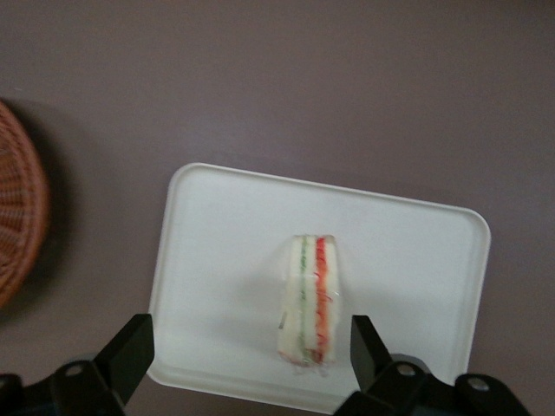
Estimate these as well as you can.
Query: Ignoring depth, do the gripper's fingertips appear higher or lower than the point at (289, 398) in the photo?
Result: Higher
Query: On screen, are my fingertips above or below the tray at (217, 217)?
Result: Below
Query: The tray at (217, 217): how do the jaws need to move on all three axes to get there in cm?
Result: left by 6; up by 1; forward by 24
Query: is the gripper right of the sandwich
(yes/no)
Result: No
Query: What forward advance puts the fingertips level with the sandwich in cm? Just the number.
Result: 16
